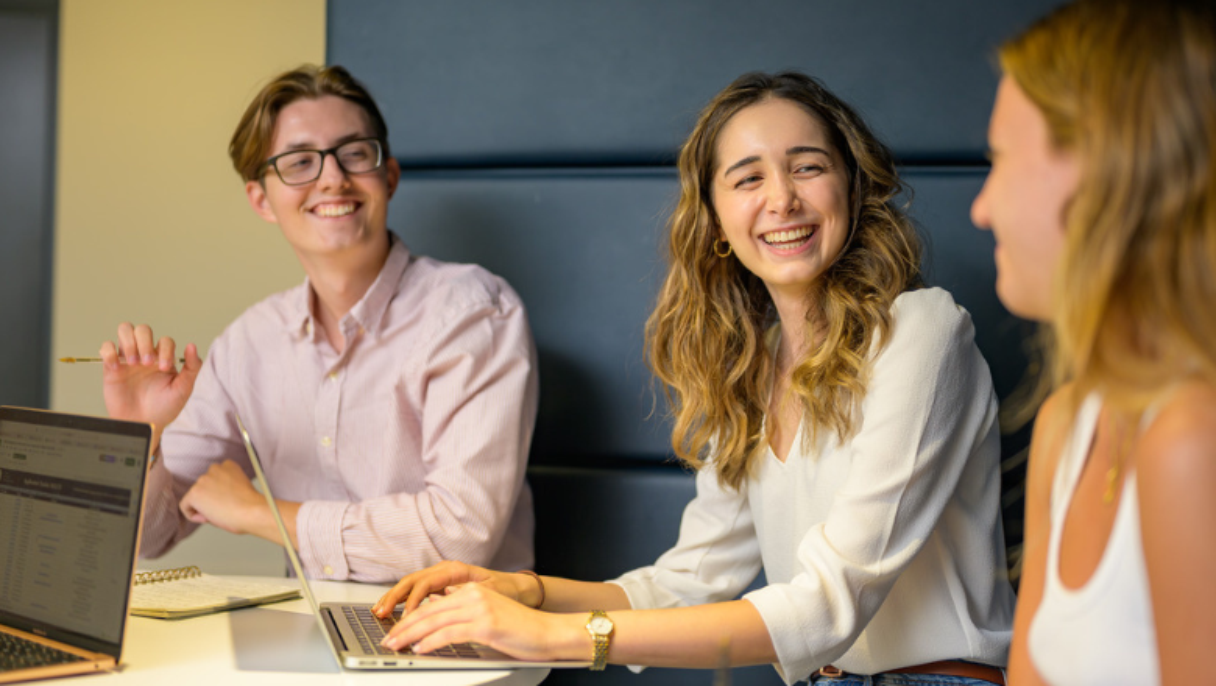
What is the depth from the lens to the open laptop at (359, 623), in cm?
98.7
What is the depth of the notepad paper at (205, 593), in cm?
127.5
